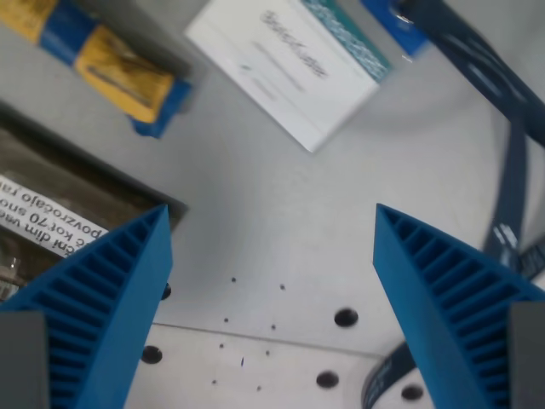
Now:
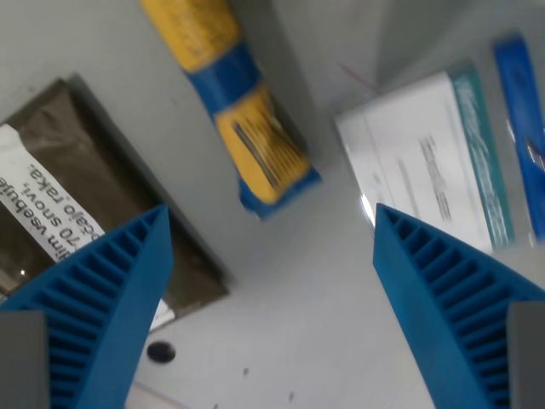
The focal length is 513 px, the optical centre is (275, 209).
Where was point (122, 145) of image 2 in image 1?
[38, 129]
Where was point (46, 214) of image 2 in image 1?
[12, 208]
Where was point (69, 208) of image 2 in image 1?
[25, 196]
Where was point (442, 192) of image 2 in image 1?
[305, 53]
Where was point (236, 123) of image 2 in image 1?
[88, 66]
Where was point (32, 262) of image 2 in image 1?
[19, 250]
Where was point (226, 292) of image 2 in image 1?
[181, 217]
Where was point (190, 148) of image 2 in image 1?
[88, 109]
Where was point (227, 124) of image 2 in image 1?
[83, 70]
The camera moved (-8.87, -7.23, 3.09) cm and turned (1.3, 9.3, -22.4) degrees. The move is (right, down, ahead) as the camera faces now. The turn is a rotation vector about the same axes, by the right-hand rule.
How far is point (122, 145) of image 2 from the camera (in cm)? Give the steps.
In image 1: (38, 129)
Lens distortion: small
Corrected for the turn = (38, 129) rotated by (-1.3, -9.3, 22.4) degrees = (-16, 26)
Disparity in x = -16 - 122 = -138 px
Pixels from centre = -16 - 275 = -291 px
Depth = (focal length * move right - pixels from centre * move ahead) / disparity = (513 * (-8.87) - (-291) * 3.09) / (-138) = (-4550.31 - (-899.19)) / (-138) = -3651.12 / (-138) = 26.5 cm
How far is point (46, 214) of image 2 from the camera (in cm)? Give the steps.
In image 1: (12, 208)
Lens distortion: small
Corrected for the turn = (12, 208) rotated by (-1.3, -9.3, 22.4) degrees = (-80, 92)
Disparity in x = -80 - 46 = -126 px
Pixels from centre = -80 - 275 = -355 px
Depth = (focal length * move right - pixels from centre * move ahead) / disparity = (513 * (-8.87) - (-355) * 3.09) / (-126) = (-4550.31 - (-1096.95)) / (-126) = -3453.36 / (-126) = 27.4 cm
